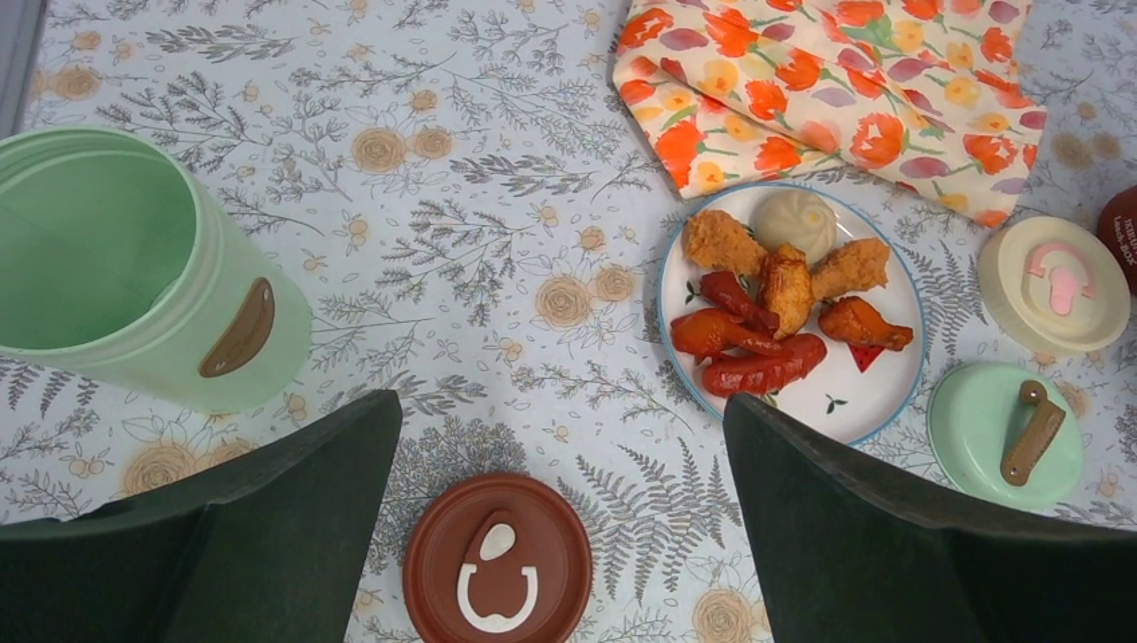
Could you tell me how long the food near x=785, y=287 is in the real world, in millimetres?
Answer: 55 mm
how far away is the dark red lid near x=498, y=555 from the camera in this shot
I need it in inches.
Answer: 13.6 in
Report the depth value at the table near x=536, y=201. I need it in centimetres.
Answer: 43.9 cm
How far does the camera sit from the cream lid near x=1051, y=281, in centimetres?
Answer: 45.6 cm
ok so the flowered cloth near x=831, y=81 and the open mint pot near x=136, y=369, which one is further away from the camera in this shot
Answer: The flowered cloth
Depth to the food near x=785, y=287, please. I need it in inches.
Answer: 15.9 in
